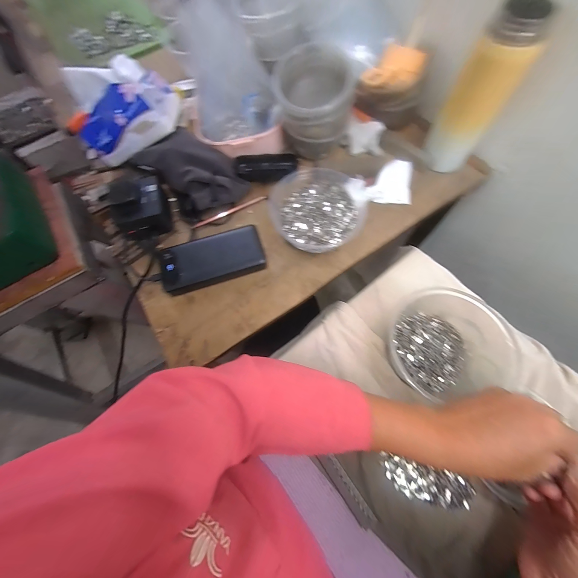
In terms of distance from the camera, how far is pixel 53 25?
628mm

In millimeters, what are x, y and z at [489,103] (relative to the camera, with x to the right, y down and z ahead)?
(271, -251, 336)

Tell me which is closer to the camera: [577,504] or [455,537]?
[577,504]

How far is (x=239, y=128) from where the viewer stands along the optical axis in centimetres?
44.0

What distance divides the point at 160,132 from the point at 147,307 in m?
0.27

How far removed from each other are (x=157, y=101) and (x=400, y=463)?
59.9cm

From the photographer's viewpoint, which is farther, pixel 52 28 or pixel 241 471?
pixel 52 28

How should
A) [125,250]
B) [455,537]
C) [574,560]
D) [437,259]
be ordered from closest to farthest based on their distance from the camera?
[574,560]
[455,537]
[125,250]
[437,259]

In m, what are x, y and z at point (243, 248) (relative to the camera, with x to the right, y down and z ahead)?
(-0.069, -0.061, 0.375)

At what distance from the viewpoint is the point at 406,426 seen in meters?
0.21

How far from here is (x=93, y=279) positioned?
486mm

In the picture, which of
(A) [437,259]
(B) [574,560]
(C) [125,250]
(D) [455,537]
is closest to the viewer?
(B) [574,560]

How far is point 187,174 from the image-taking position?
0.39m

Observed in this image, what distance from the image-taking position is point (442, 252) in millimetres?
587

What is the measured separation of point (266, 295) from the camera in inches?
14.71

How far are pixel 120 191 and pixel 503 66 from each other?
531 mm

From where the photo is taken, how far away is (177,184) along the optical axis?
0.40 m

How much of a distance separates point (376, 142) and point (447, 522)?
0.55 metres

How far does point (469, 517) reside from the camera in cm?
27.9

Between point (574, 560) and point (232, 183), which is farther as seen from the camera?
point (232, 183)

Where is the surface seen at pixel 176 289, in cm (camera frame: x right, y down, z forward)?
(-16.4, 0.1, 36.2)

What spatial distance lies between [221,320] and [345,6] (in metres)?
0.55

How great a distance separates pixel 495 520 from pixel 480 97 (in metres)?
0.52
